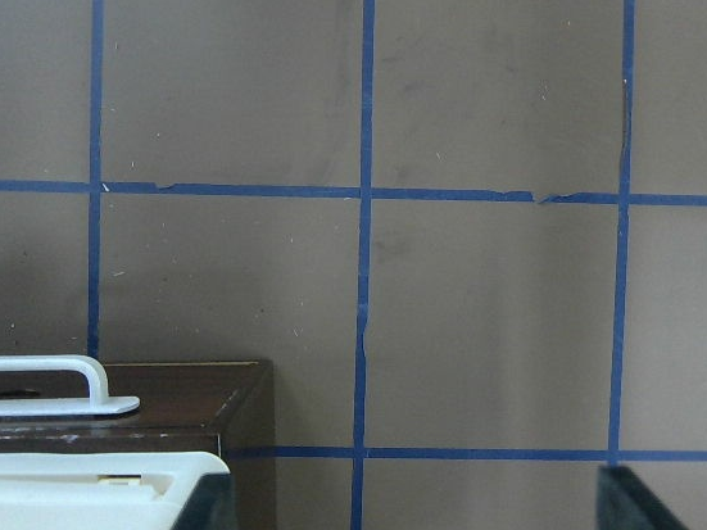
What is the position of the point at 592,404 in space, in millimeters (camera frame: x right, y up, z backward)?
(223, -131, -552)

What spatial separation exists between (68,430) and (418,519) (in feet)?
1.111

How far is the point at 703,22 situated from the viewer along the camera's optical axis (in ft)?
1.765

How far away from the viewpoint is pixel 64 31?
538 mm

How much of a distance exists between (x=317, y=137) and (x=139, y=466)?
32.5 centimetres

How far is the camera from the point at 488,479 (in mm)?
554

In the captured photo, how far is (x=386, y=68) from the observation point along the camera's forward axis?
1.771 ft

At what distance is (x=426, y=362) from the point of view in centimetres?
55.0

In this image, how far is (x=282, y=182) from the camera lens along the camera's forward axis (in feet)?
1.784

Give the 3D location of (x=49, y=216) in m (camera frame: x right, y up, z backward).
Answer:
(-0.275, 0.044, -0.544)

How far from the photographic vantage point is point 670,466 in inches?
21.82

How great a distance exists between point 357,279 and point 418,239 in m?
0.067

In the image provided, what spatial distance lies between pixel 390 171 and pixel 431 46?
118mm

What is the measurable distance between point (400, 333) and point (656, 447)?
26.5 centimetres

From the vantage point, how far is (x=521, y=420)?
553 mm

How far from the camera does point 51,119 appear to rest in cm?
54.1

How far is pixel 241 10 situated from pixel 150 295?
10.64 inches

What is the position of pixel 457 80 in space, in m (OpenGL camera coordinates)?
(0.094, 0.168, -0.540)
